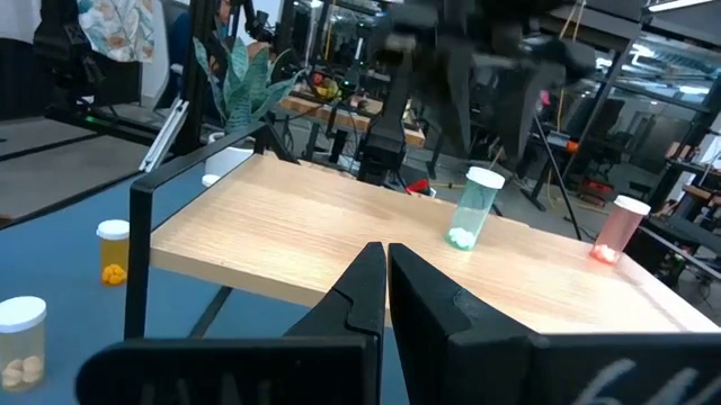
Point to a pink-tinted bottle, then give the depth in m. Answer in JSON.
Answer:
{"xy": [614, 228], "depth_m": 0.335}

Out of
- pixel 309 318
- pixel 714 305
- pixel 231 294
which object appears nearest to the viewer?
pixel 309 318

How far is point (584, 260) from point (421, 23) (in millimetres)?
256

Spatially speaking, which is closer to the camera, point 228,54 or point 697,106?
point 228,54

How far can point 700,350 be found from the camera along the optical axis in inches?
1.39

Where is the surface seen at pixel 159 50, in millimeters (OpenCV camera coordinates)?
(-1713, -1288, 3106)

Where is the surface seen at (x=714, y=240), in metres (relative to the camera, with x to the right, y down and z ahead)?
(2.879, 0.325, 2.937)

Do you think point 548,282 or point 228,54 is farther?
point 228,54

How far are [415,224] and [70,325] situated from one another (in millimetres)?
299

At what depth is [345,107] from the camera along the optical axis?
1.718 metres

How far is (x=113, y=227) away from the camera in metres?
0.335

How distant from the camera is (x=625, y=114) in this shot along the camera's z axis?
400.5 cm

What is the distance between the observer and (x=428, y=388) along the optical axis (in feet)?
0.225

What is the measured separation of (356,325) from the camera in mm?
61

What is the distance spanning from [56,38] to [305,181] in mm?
708

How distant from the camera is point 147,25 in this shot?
3.028m

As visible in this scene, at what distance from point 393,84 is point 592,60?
1.233 ft

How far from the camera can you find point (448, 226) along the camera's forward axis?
323 millimetres
